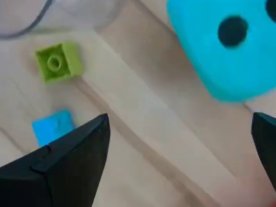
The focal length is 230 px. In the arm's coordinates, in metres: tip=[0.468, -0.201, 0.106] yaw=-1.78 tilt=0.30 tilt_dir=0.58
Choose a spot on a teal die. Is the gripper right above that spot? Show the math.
Teal die: pixel (255, 33)
Where the gripper would land: (201, 91)
Gap right in the picture ≈ 0.032 m
Gap up in the picture ≈ 0.045 m
Picture right, in the arm's axes = (cos(yaw), sin(yaw)) = (cos(-1.78), sin(-1.78)) = (-0.208, -0.978)
Picture up, in the arm's axes = (-sin(yaw), cos(yaw)) = (0.978, -0.208)
Move = gap right * picture right + gap up * picture up = 0.032 * (-0.208, -0.978) + 0.045 * (0.978, -0.208) = (0.037, -0.041) m
Target = tip + move = (0.468, -0.201) + (0.037, -0.041) = (0.505, -0.242) m
Length of the move = sqrt(0.037^2 + (-0.041)^2) = 0.055 m
Lined up (within 0.02 m)? 0.055 >= 0.02, so no
